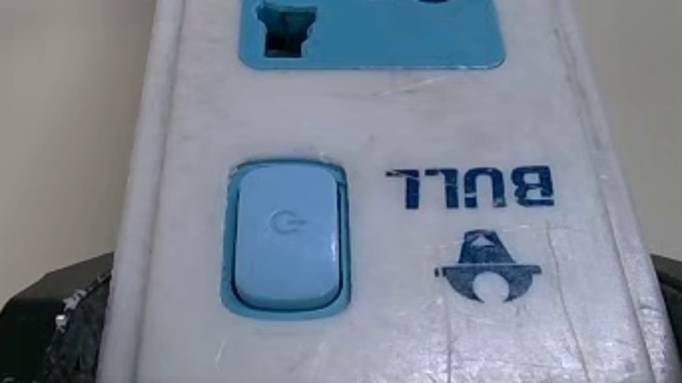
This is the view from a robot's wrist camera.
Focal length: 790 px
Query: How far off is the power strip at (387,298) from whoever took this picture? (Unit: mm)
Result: Roughly 77 mm from the viewpoint.
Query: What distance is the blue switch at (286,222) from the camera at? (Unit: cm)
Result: Roughly 8.2 cm.
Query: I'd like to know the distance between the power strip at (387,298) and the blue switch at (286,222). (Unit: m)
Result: Roughly 0.013 m.
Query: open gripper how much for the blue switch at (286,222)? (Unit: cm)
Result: Somewhere near 1.2 cm.
